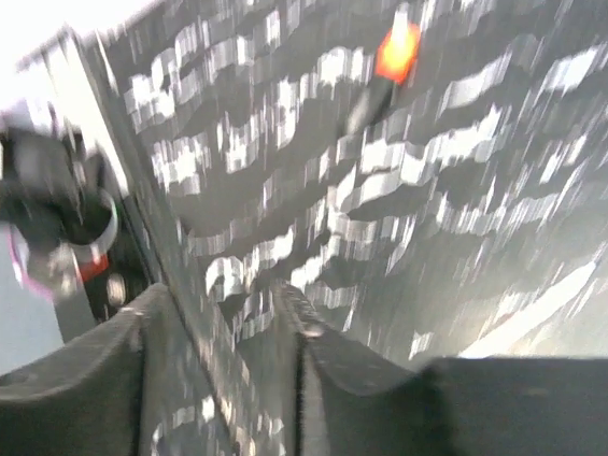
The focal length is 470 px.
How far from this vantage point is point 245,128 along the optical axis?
463mm

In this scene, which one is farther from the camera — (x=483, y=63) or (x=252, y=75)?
(x=252, y=75)

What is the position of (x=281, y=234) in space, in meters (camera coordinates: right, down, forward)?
(-0.021, 0.006, 0.414)

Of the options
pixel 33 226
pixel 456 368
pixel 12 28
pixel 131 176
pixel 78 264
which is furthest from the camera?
pixel 12 28

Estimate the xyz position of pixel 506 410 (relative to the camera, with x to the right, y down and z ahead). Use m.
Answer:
(0.014, 0.013, 0.034)

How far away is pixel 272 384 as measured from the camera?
0.37m

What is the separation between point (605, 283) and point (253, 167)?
28.8 centimetres

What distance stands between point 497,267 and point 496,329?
0.05 metres

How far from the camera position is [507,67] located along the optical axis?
1.350 feet

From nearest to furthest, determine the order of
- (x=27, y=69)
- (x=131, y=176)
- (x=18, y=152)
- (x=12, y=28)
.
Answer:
(x=18, y=152)
(x=131, y=176)
(x=12, y=28)
(x=27, y=69)

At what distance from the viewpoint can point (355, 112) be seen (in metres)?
0.43

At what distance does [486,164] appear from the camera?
15.30 inches

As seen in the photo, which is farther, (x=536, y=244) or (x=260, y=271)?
(x=260, y=271)

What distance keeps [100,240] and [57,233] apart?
0.06 m

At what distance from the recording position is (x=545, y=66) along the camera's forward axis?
0.40 metres

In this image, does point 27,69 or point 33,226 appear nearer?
point 33,226

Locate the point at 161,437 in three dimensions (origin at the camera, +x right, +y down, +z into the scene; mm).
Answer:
(-120, 177, 377)

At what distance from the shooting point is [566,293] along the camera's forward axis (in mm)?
342

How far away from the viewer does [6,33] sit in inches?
21.57

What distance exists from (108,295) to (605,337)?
0.40 metres

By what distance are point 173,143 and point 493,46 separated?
310 millimetres

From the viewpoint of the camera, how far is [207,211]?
442 mm

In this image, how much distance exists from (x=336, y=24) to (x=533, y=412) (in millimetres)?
491
